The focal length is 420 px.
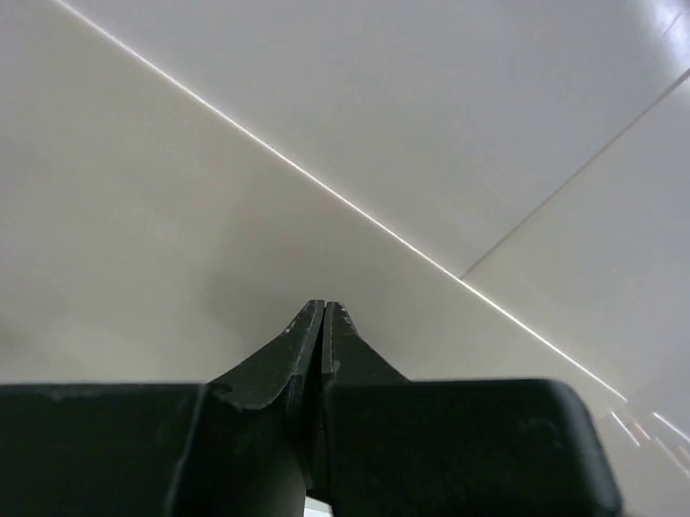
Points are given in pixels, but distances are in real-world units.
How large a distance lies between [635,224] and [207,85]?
0.583 m

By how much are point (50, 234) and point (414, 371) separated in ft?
1.720

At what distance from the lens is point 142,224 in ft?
1.490

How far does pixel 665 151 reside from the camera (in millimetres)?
521

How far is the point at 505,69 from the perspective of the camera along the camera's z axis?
17.60 inches

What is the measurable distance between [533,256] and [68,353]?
63.9 cm

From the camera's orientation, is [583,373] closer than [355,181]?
No

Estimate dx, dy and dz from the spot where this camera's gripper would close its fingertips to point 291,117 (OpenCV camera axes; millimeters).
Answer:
(-42, -169, 285)

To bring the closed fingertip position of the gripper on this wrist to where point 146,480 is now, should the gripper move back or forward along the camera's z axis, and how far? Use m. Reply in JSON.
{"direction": "back", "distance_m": 0.121}

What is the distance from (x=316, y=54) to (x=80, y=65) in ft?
0.695

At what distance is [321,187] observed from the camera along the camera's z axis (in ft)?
1.561

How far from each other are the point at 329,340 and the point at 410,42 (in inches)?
15.73

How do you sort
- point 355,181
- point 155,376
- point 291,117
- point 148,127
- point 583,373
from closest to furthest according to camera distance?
point 148,127 → point 291,117 → point 355,181 → point 155,376 → point 583,373

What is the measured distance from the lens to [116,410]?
0.104 feet

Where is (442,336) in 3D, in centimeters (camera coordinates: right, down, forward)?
(16.0, 10.9, 63.6)

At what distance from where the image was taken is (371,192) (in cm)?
49.8

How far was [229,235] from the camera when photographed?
1.573 feet

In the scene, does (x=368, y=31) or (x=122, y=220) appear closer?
(x=368, y=31)

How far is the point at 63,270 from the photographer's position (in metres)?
0.469

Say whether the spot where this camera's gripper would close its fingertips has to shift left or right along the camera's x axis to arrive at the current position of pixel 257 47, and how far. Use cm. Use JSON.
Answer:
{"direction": "left", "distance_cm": 7.0}

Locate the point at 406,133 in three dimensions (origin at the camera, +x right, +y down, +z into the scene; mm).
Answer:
(78, -146, 466)

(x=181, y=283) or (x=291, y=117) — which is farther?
(x=181, y=283)

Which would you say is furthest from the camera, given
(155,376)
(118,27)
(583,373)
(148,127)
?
(583,373)

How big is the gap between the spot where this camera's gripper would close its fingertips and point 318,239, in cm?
35.9

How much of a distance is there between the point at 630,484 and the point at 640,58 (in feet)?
2.390

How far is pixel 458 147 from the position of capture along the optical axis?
48.5 centimetres

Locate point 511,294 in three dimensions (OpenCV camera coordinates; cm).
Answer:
(26.1, 4.5, 62.5)
